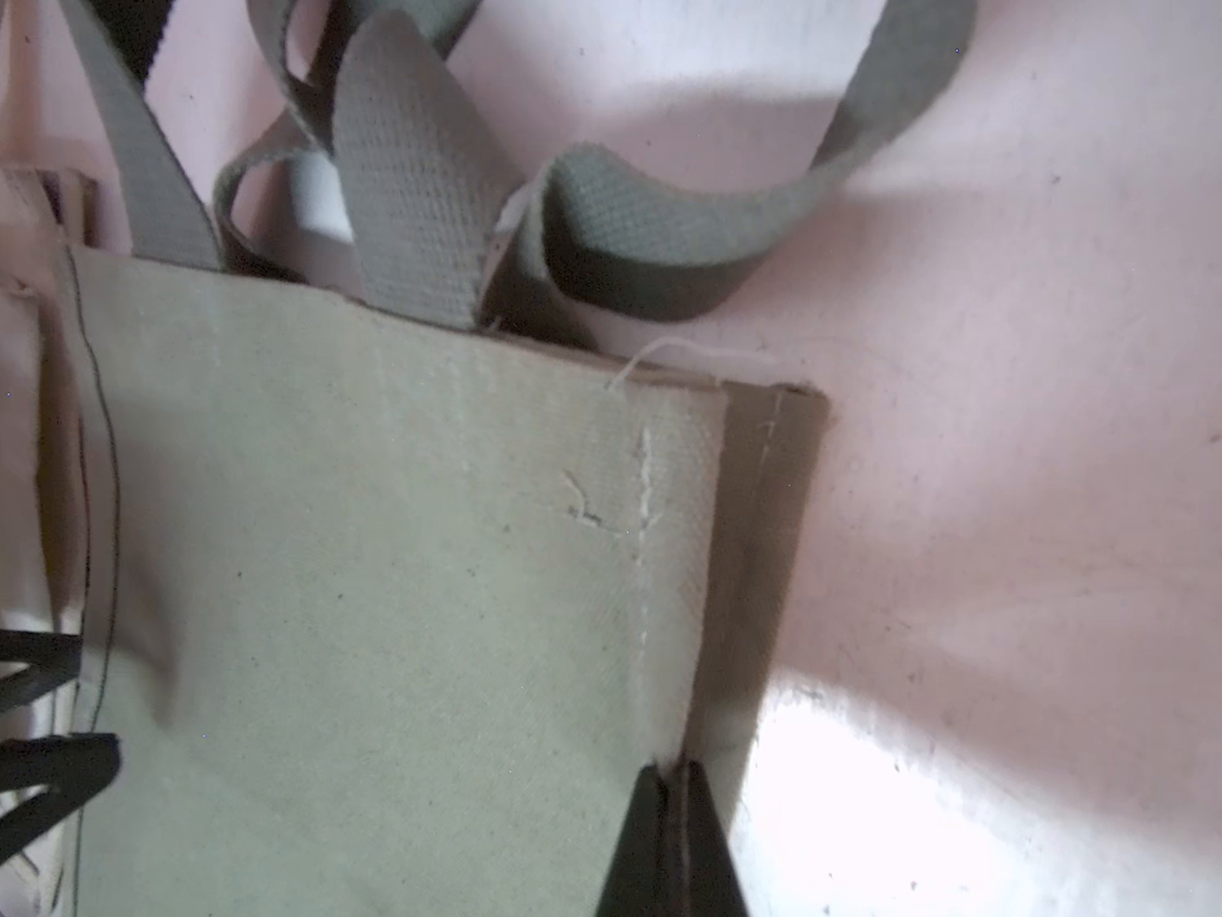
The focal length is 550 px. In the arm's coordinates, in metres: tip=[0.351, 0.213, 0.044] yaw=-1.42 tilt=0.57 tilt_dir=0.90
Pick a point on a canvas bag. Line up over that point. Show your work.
Canvas bag: at (435, 542)
Spot straight below the gripper: (734, 720)
Offset right in the image ≈ -0.057 m
Offset up in the image ≈ 0.037 m
Image right, in the arm's axes = (cos(yaw), sin(yaw)) = (cos(-1.42), sin(-1.42)) = (0.150, -0.989)
Image up, in the arm's axes = (-sin(yaw), cos(yaw)) = (0.989, 0.150)
Move = offset right × image right + offset up × image up = -0.057 × (0.150, -0.989) + 0.037 × (0.989, 0.150) = (0.028, 0.062) m
Target = tip + move = (0.351, 0.213) + (0.028, 0.062) = (0.379, 0.275) m
Distance to move = √(0.028² + 0.062²) = 0.068 m
Lined up before moving (within 0.02 m)? 0.068 ≥ 0.02, so no
